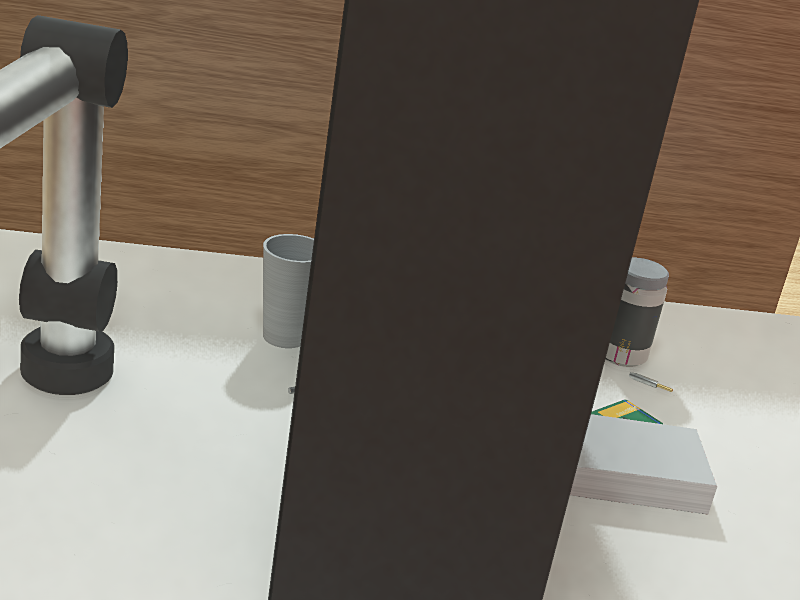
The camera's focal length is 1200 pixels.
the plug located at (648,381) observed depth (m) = 1.33
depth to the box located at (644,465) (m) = 1.12
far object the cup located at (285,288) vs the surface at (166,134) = surface at (166,134)
